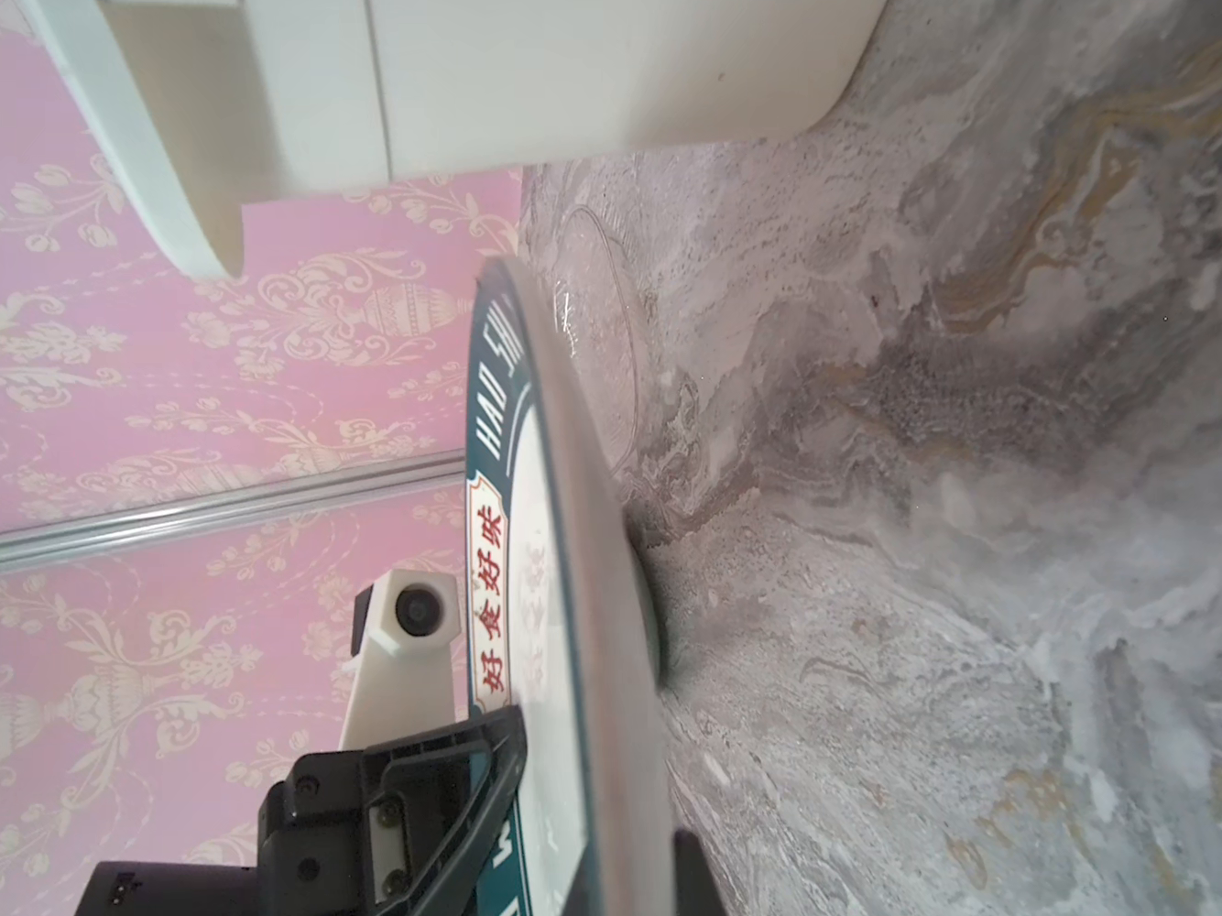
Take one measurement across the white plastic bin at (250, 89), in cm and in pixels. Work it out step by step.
Real size: about 17.4 cm
Edge pixels: (92, 129), (802, 129)
Size in the image = 802 - 92 = 710 px
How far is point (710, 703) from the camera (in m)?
0.37
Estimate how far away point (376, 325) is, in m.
0.69
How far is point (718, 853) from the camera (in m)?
0.41
